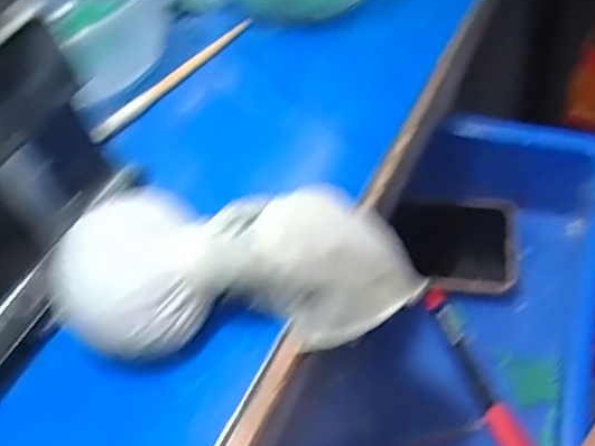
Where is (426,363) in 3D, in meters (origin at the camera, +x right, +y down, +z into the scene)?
(0.081, 0.088, 0.399)

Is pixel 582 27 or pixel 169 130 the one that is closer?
pixel 169 130

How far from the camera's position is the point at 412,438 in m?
0.38

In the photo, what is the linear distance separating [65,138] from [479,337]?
26.1 cm

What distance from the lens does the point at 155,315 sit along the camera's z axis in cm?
26.0

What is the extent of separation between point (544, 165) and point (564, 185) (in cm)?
2.1

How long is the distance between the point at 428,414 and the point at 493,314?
80 millimetres

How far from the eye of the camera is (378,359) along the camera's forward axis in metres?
0.40

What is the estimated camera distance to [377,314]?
265 millimetres

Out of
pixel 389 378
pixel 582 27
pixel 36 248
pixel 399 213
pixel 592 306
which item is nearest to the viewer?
pixel 36 248

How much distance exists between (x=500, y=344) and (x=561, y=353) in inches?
1.55

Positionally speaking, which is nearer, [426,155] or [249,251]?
[249,251]

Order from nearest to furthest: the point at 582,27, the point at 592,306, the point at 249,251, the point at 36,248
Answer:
1. the point at 249,251
2. the point at 36,248
3. the point at 592,306
4. the point at 582,27

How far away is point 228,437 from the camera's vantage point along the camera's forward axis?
0.26 m

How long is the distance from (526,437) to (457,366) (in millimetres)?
58

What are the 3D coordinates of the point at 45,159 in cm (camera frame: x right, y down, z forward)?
(-10.6, -2.7, 28.8)

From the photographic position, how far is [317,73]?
384 mm

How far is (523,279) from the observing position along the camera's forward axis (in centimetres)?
42.5

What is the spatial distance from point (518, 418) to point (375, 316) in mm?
156

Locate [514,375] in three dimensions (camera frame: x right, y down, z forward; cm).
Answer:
(13.1, 9.2, 37.7)

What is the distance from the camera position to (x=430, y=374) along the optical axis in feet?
1.29

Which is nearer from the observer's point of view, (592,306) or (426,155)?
(592,306)

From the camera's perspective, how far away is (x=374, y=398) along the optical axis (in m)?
0.39
